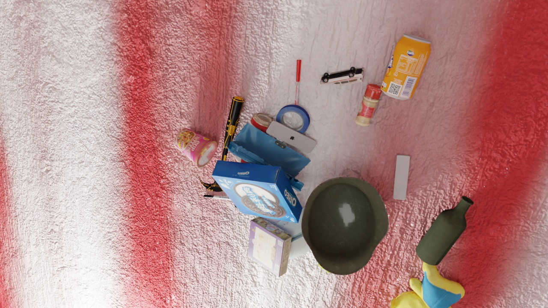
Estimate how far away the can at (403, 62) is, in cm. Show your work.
Edge pixels: (417, 36), (393, 97)
Actual size across the view ≈ 15.7 cm
Apparent size = √((417 − 393)² + (97 − 36)²) = 66 px
Focal length ≈ 390 px
Depth = focal length × actual size ÷ apparent size = 390 × 15.7 ÷ 66 = 92.8 cm
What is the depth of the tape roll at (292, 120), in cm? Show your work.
Edge pixels: (279, 110), (309, 124)
Actual size across the view ≈ 9.4 cm
Apparent size = √((309 − 279)² + (124 − 110)²) = 33 px
Depth = focal length × actual size ÷ apparent size = 390 × 9.4 ÷ 33 = 111.1 cm
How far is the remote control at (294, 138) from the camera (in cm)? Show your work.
Edge pixels: (268, 126), (314, 148)
Actual size across the view ≈ 14.3 cm
Apparent size = √((314 − 268)² + (148 − 126)²) = 51 px
Depth = focal length × actual size ÷ apparent size = 390 × 14.3 ÷ 51 = 109.4 cm
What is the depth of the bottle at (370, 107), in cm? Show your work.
Edge pixels: (375, 84), (362, 126)
Actual size across the view ≈ 11.3 cm
Apparent size = √((375 − 362)² + (126 − 84)²) = 44 px
Depth = focal length × actual size ÷ apparent size = 390 × 11.3 ÷ 44 = 100.2 cm
